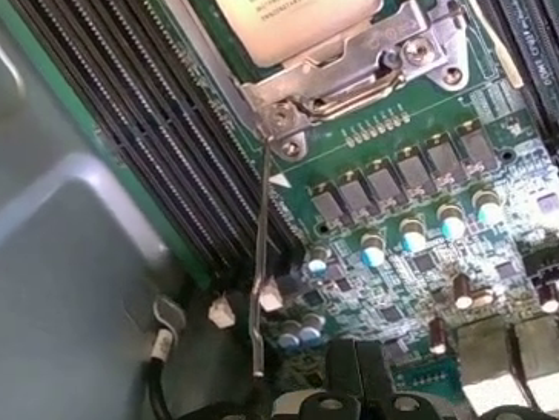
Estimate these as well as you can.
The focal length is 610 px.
Question: Which of these two is further from the camera: point (223, 74), point (226, 339)?
Answer: point (226, 339)

Question: Point (466, 176) is how far from the camera? Use mm. Number only.
Answer: 192

Question: Point (389, 62) or point (246, 325): which one is farther away from the camera?
Answer: point (246, 325)

Question: Say the depth of point (449, 199). Use mm. Number only.
Answer: 198

